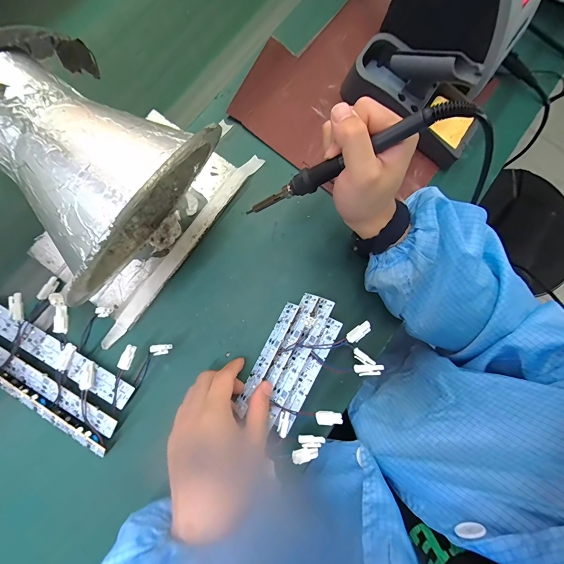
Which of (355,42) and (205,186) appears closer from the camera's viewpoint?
(205,186)

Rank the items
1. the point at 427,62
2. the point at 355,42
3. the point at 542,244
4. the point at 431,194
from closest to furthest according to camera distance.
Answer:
the point at 431,194
the point at 427,62
the point at 355,42
the point at 542,244

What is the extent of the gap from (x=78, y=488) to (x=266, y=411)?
24.4 cm

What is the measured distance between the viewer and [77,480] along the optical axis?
329 millimetres

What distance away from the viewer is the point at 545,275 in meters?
0.787

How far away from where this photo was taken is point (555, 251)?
763 millimetres

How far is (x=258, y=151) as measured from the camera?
0.359 metres

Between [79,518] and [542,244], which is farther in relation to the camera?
[542,244]

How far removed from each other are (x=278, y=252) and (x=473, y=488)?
27.6cm

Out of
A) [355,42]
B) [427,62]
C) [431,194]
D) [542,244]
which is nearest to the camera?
[431,194]

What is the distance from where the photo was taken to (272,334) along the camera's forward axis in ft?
1.068

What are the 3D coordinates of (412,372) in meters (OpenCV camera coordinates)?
(0.170, 0.118, 0.381)

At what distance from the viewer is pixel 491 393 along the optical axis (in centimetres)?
27.8

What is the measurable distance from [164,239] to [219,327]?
0.114 m

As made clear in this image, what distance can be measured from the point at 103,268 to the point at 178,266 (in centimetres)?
8.1

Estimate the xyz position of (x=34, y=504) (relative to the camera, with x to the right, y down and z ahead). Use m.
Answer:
(-0.258, 0.232, 0.306)

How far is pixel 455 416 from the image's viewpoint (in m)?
0.288

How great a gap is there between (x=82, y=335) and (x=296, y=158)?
31.4 centimetres

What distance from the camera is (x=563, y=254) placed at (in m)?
0.760

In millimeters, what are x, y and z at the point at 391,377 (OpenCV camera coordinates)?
(151, 130, 402)

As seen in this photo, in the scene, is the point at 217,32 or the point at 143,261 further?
the point at 217,32

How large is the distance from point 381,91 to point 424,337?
288mm

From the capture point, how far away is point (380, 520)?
23.3 cm
